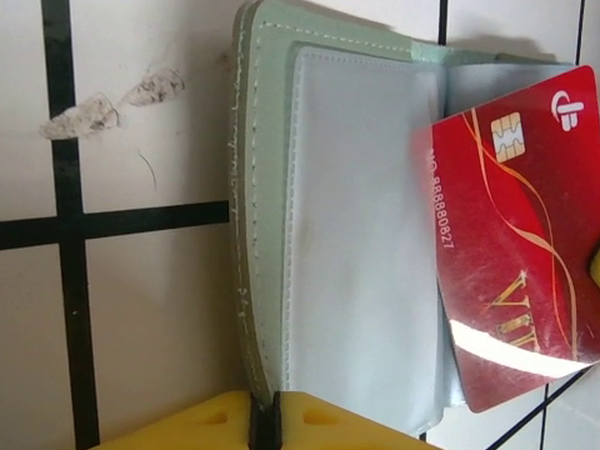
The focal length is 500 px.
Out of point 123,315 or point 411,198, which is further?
point 411,198

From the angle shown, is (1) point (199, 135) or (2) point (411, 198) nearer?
(1) point (199, 135)

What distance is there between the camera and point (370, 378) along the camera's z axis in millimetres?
115

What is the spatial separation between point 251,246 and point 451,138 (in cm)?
6.6

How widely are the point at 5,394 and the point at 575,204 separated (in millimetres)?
141

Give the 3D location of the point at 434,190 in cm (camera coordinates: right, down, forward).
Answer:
(3.3, -0.9, 12.6)

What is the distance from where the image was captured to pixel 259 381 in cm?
8.9

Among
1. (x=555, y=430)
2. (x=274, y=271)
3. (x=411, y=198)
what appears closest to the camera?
(x=274, y=271)

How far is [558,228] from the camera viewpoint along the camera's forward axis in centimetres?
14.0

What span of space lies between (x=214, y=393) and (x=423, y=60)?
0.297 ft

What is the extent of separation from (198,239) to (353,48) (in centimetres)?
4.9

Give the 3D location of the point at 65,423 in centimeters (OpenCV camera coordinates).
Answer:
(-3.6, 3.1, 7.3)

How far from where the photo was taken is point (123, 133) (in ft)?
0.245

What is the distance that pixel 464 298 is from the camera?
13.6 cm

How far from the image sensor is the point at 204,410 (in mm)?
79

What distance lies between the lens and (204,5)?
0.270ft

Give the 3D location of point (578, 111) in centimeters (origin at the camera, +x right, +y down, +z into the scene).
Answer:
(7.2, -2.9, 13.4)

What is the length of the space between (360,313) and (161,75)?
0.211 ft

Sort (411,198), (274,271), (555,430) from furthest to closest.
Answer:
(555,430) → (411,198) → (274,271)

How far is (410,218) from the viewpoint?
0.393 feet

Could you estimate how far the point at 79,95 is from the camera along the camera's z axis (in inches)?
2.73

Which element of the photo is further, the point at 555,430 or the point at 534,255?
the point at 555,430
